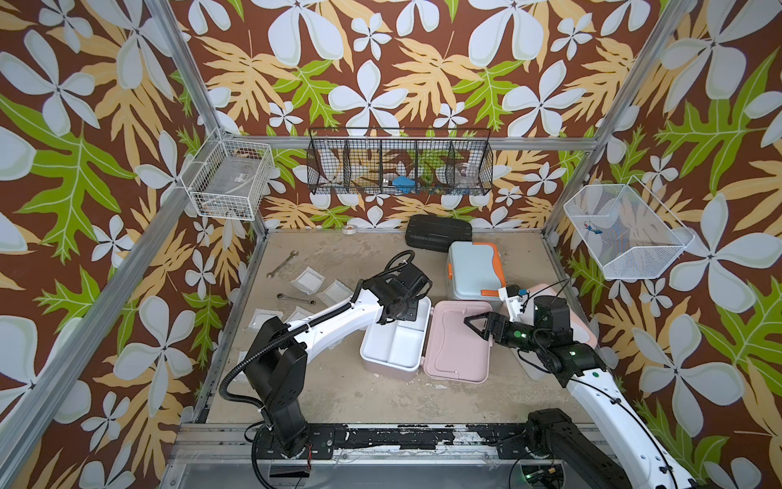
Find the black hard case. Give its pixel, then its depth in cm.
(437, 232), 112.1 cm
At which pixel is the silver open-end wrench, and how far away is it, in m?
(293, 253), 1.156 m
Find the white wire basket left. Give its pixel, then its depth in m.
(227, 183), 0.866 m
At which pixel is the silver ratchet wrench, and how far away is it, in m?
(281, 296), 1.031 m
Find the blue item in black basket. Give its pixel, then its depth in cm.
(405, 185), 96.4 cm
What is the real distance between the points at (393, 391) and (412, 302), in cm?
27.4
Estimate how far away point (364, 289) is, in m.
0.590
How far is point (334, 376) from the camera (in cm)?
87.4
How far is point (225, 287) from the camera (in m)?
1.005
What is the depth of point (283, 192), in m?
1.130
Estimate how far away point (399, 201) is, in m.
1.161
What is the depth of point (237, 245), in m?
1.084
